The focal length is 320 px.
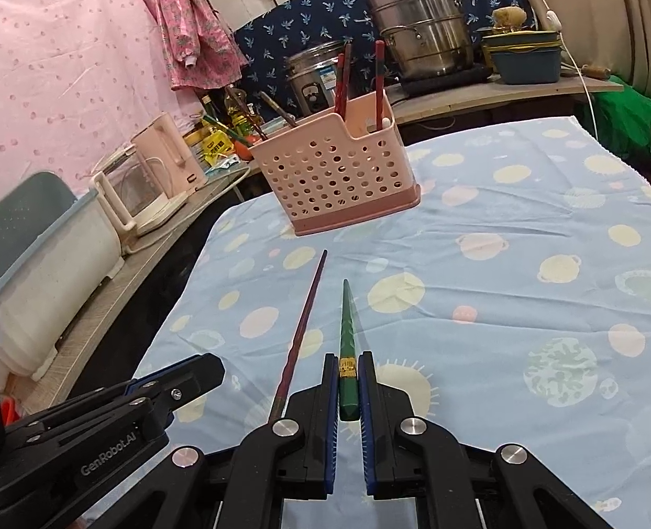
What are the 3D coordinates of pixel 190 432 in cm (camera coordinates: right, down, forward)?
(-12.9, 15.4, 25.6)

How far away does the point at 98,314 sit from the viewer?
45.8cm

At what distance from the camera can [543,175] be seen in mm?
326

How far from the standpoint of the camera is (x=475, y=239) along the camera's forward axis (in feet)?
0.967

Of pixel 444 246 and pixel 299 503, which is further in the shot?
pixel 444 246

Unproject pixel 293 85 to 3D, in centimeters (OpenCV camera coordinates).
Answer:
(-11.8, -61.7, 99.5)

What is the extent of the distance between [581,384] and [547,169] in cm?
30.2

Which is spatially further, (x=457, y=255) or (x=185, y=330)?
(x=185, y=330)

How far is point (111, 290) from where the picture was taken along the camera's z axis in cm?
52.3

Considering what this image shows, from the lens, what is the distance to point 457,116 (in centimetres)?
69.9

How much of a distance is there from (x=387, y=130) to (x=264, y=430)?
1.145 feet

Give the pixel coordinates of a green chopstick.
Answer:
(346, 330)

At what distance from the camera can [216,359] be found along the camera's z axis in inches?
6.44

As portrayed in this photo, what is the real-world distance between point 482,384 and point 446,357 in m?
0.036

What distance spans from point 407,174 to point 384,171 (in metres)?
0.030

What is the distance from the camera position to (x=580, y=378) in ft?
0.478

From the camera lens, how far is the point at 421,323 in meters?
0.246

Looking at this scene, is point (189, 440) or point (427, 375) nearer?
point (427, 375)
